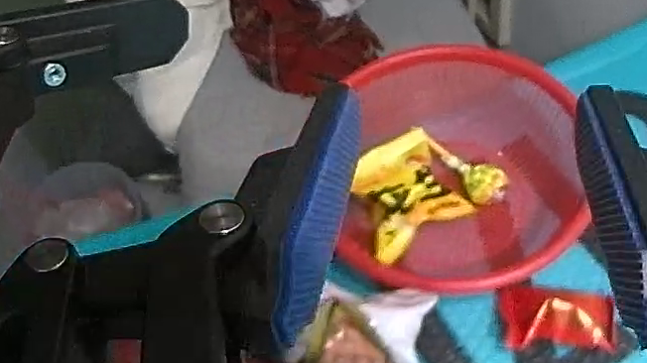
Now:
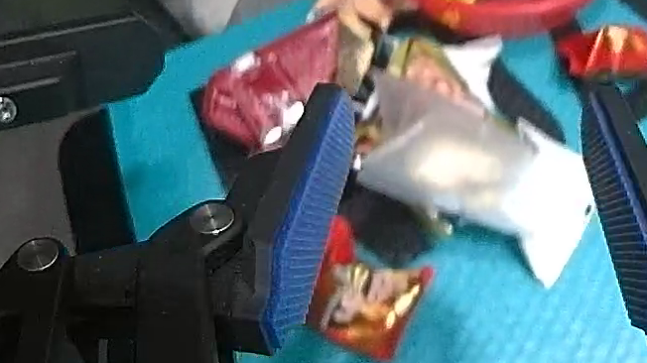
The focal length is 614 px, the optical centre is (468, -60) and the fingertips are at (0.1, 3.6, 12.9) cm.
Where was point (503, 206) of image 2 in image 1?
out of view
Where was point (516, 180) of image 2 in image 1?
out of view
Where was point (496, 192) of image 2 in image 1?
out of view
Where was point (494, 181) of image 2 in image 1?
out of view
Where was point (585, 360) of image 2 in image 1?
out of view
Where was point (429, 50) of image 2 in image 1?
[353, 314]
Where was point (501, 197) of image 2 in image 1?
out of view
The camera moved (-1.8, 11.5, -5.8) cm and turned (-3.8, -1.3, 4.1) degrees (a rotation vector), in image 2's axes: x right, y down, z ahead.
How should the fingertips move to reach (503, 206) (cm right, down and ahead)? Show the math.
Match in image 1: out of view, so can't triangulate
Estimated depth ≈ 24.2 cm
Right of the camera ≈ 1.5 cm
Down from the camera ≈ 11.2 cm
Offset = (right, down, depth) − fingertips = (1.5, 11.2, 24.2) − (0.1, 3.6, 12.9) = (1.4, 7.6, 11.3) cm
Between the fingers? no
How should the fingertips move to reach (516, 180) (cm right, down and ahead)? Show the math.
Match in image 1: out of view, so can't triangulate
Estimated depth ≈ 24.7 cm
Right of the camera ≈ 2.0 cm
Down from the camera ≈ 10.2 cm
Offset = (right, down, depth) − fingertips = (2.0, 10.2, 24.7) − (0.1, 3.6, 12.9) = (1.9, 6.6, 11.8) cm
Between the fingers? no
